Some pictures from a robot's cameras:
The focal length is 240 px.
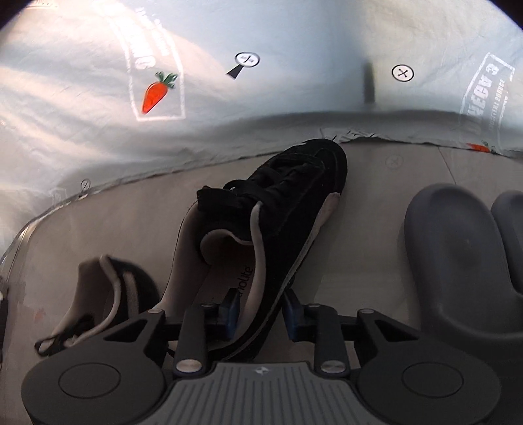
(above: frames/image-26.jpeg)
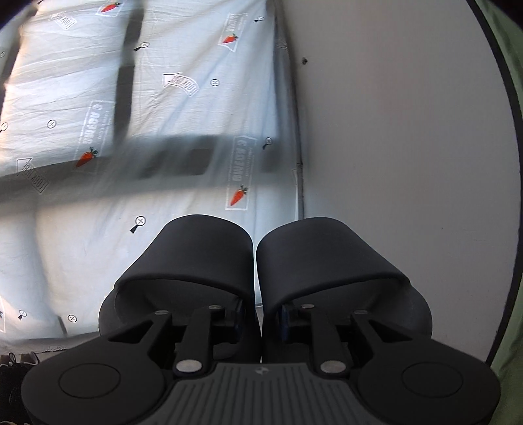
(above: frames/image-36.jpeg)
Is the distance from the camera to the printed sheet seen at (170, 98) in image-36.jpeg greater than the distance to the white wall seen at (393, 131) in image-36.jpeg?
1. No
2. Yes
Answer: 2. Yes
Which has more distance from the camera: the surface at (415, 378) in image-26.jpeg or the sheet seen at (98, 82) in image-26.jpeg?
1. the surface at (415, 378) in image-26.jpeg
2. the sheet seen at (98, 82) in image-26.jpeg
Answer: 2. the sheet seen at (98, 82) in image-26.jpeg
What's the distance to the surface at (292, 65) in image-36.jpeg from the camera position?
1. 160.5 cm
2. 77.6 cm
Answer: 2. 77.6 cm
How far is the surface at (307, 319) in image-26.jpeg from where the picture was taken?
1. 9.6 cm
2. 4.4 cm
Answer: 1. 9.6 cm
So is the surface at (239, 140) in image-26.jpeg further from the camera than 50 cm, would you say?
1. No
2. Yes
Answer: 1. No
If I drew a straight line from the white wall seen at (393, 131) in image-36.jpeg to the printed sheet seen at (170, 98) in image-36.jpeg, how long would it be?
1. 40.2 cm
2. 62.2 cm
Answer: 2. 62.2 cm
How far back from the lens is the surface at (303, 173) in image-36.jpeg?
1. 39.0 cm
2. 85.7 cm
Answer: 2. 85.7 cm
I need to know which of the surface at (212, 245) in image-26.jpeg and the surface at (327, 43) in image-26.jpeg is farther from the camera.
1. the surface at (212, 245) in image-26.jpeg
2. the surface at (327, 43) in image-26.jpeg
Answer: 2. the surface at (327, 43) in image-26.jpeg
